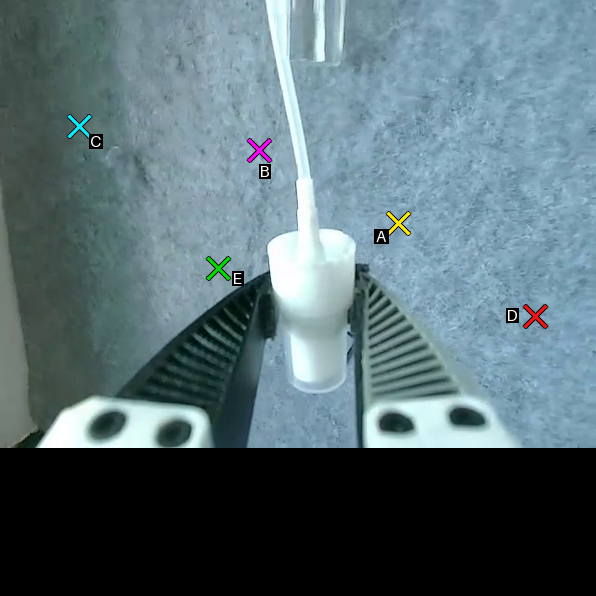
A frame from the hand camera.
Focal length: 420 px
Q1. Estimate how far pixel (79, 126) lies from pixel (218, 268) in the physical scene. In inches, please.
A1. 6.5 inches

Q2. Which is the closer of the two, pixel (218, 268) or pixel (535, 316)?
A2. pixel (535, 316)

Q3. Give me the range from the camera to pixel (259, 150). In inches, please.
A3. 11.0 inches

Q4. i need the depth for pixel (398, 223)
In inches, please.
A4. 10.1 inches

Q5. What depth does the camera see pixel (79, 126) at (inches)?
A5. 13.7 inches

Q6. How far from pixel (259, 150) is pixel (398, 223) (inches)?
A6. 4.0 inches

